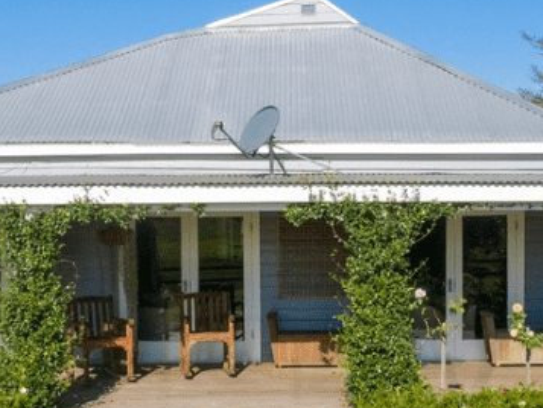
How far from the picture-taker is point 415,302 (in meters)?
8.00

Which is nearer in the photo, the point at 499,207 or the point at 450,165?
the point at 499,207

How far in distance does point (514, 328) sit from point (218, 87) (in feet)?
21.7

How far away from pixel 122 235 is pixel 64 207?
246cm

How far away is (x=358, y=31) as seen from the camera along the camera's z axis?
14.7 metres

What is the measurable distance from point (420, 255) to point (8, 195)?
17.0 feet

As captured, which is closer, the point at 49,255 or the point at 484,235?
the point at 49,255

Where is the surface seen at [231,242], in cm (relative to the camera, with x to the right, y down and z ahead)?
(-50, 51, 1079)

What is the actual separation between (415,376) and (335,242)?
10.7 feet

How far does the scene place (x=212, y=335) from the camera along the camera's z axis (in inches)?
384

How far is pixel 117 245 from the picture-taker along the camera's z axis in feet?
35.5

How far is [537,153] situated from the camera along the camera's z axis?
11.2m

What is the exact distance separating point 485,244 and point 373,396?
3.85 meters

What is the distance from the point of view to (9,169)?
1136cm

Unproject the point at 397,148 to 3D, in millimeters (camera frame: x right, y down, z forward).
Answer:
(1698, -736, 11151)

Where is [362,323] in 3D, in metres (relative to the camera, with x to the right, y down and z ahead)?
(0.87, 1.13, 7.82)

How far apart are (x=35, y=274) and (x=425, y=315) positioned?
4.94m

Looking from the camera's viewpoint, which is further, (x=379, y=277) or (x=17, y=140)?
(x=17, y=140)

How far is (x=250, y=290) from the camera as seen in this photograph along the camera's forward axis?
10804mm

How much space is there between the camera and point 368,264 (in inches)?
307

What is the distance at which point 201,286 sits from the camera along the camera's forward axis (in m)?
10.7
